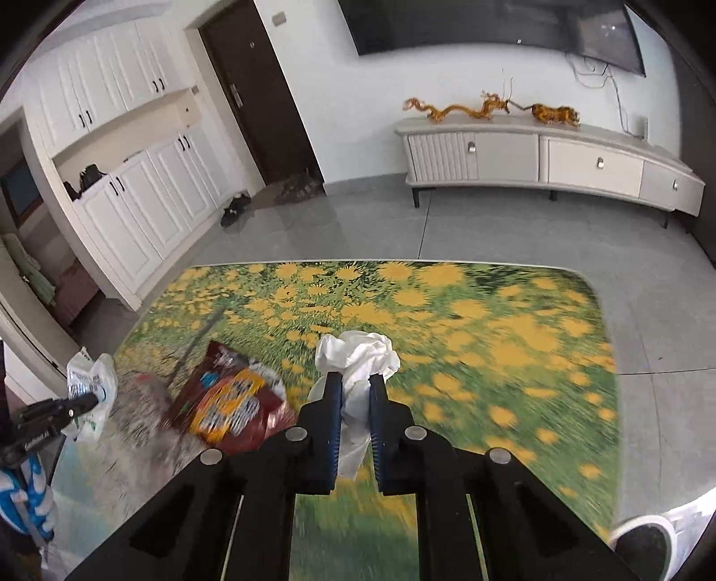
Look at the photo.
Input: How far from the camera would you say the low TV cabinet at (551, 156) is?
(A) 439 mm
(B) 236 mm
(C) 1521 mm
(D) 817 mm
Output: (D)
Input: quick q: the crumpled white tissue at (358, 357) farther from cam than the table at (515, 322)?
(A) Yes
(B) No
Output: (B)
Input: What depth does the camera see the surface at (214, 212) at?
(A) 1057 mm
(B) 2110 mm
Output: (B)
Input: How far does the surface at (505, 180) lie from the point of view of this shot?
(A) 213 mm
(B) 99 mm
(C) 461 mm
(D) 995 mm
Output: (D)
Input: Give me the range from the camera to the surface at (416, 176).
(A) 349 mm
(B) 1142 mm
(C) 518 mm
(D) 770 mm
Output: (B)
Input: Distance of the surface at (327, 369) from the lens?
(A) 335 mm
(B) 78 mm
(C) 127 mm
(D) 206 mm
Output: (C)
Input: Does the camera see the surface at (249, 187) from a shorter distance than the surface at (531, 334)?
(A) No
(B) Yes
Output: (A)
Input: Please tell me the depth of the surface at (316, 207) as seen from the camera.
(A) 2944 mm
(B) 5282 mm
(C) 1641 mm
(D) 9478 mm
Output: (C)
